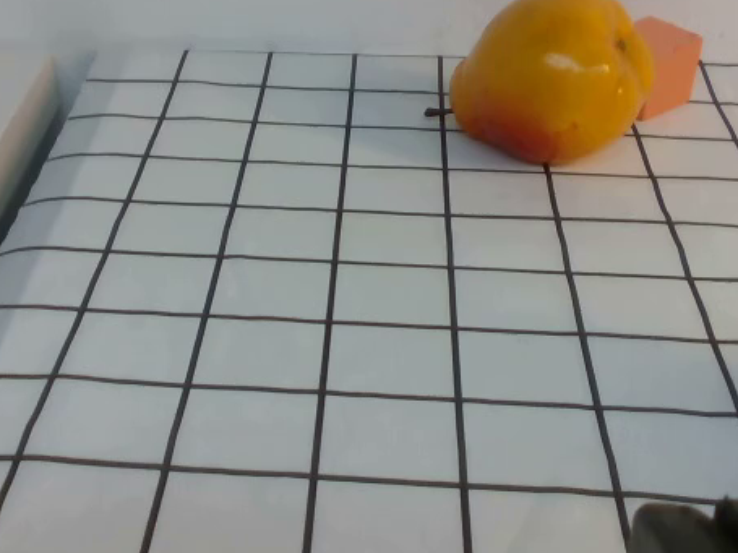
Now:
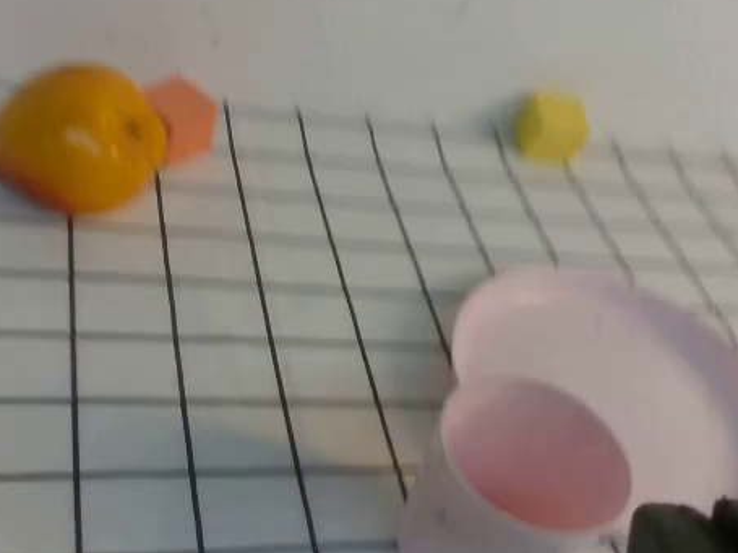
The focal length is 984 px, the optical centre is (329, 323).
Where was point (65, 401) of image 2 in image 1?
[572, 333]
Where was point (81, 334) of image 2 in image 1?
[578, 272]
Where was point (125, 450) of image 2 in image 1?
[651, 384]
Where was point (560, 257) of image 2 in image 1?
out of view
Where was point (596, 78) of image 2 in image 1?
out of view
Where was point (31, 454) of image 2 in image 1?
[542, 382]
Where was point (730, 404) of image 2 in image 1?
out of view
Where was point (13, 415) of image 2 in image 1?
[516, 344]
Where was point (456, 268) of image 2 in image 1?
out of view
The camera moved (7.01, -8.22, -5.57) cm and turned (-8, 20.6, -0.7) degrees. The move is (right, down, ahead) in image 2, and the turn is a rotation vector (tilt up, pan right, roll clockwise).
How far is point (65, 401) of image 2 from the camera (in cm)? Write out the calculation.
In image 1: (572, 333)
Lens distortion: small
Corrected for the turn = (572, 333) rotated by (8, -20.6, 0.7) degrees = (214, 196)
Disparity in y = 196 − 401 = -205 px
Pixels from centre = 196 − 323 = -127 px
Depth = (focal length × move down − pixels from centre × move ahead) ÷ disparity = (984 × (-8.22) − (-127) × (-5.57)) ÷ (-205) = (-8088.48 − 707.39) ÷ (-205) = -8795.87 ÷ (-205) = 42.9 cm
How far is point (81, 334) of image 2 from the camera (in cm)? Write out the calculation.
In image 1: (578, 272)
Lens distortion: small
Corrected for the turn = (578, 272) rotated by (8, -20.6, 0.7) degrees = (221, 135)
Disparity in y = 135 − 334 = -199 px
Pixels from centre = 135 − 323 = -188 px
Depth = (focal length × move down − pixels from centre × move ahead) ÷ disparity = (984 × (-8.22) − (-188) × (-5.57)) ÷ (-199) = (-8088.48 − 1047.16) ÷ (-199) = -9135.64 ÷ (-199) = 45.9 cm
